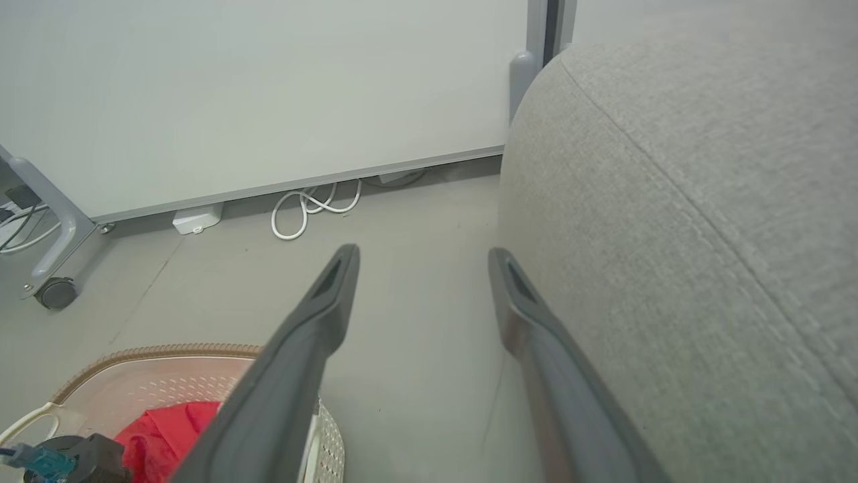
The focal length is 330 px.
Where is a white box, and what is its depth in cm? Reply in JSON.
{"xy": [196, 221], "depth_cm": 71.2}
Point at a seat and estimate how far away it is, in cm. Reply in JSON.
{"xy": [704, 200], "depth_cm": 11.5}
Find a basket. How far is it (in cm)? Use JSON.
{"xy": [155, 352], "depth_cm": 32.6}
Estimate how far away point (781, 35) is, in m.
0.154
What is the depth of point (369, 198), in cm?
70.9
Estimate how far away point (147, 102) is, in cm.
53.0
